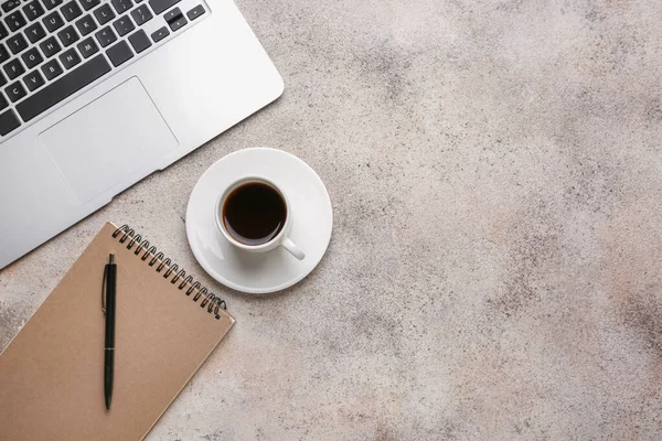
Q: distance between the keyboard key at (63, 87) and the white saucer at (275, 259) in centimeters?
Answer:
roughly 24.2 centimeters
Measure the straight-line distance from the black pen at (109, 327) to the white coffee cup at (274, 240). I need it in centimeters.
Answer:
roughly 17.9 centimeters
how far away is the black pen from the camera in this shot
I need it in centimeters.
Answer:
roughly 83.8 centimeters
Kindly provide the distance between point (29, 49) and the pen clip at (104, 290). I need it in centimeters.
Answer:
roughly 22.6 centimeters
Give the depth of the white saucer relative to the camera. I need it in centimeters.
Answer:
roughly 83.8 centimeters
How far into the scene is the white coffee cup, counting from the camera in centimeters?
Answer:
roughly 79.5 centimeters
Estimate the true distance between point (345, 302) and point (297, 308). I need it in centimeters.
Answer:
roughly 4.6 centimeters
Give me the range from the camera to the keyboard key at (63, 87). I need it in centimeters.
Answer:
roughly 80.7 centimeters
